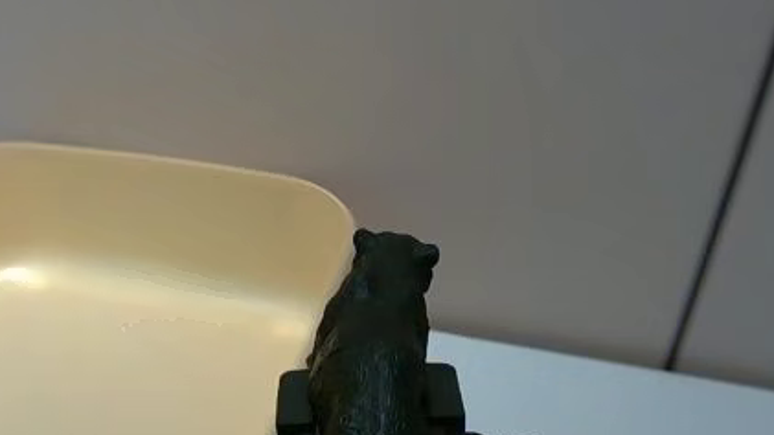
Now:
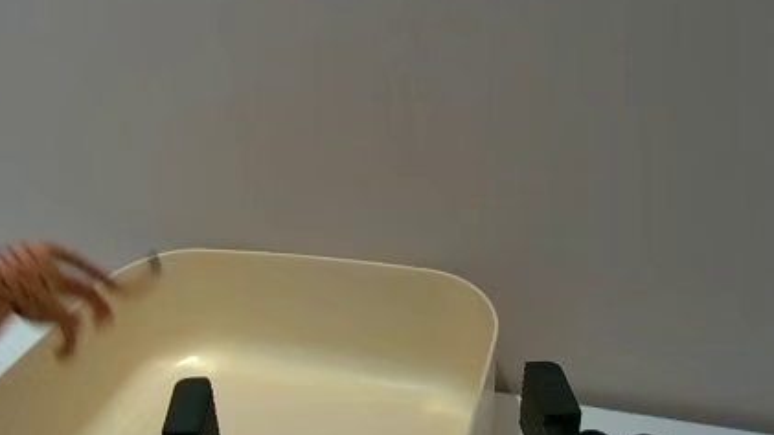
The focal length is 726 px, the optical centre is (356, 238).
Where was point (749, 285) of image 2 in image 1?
[613, 204]
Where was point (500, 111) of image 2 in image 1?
out of view
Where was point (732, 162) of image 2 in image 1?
[606, 66]
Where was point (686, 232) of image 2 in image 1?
[555, 143]
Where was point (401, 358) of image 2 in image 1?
[250, 276]
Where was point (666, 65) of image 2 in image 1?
out of view
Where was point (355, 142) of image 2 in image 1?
[205, 22]
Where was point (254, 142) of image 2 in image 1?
[88, 16]
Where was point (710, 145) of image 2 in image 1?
[585, 46]
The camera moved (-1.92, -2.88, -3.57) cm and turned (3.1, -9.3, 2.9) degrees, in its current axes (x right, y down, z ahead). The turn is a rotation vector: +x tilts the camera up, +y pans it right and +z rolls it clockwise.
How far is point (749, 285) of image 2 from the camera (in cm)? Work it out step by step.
Match in image 1: (613, 204)
Lens distortion: small
With the camera's turn undone = (613, 204) rotated by (-3.1, 9.3, -2.9) degrees = (753, 225)
Shift in y = 225 − 285 = -60 px
Pixels from centre = 225 − 238 = -13 px
Depth = (focal length × move down − pixels from centre × move ahead) / shift = (726 × (-2.88) − (-13) × (-3.57)) / (-60) = (-2090.88 − 46.41) / (-60) = -2137.29 / (-60) = 35.6 cm
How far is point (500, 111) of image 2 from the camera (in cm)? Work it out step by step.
Match in image 1: out of view, so can't triangulate
Depth ≈ 34.8 cm
